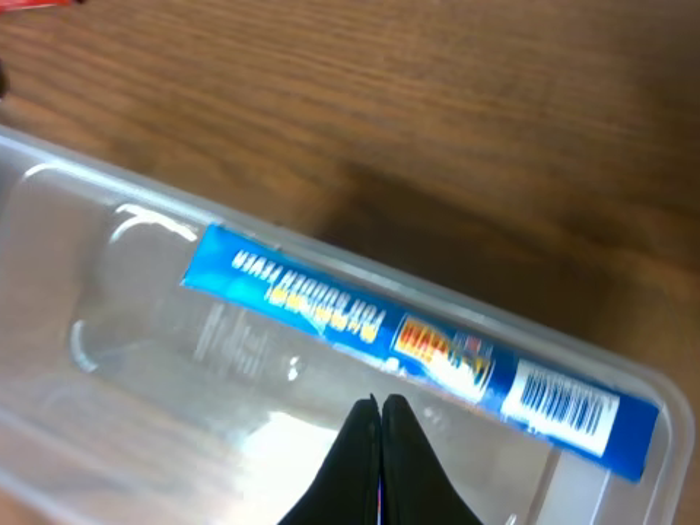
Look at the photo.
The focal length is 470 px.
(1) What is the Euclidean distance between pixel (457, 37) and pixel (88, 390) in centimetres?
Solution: 31.2 cm.
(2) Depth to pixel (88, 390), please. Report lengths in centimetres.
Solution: 30.1 cm.
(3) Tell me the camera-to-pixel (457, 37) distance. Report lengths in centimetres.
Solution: 27.9 cm.
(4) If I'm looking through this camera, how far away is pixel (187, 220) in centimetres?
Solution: 30.0 cm.
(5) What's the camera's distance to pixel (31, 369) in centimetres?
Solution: 31.0 cm.
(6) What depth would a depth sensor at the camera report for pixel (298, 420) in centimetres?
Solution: 27.2 cm.
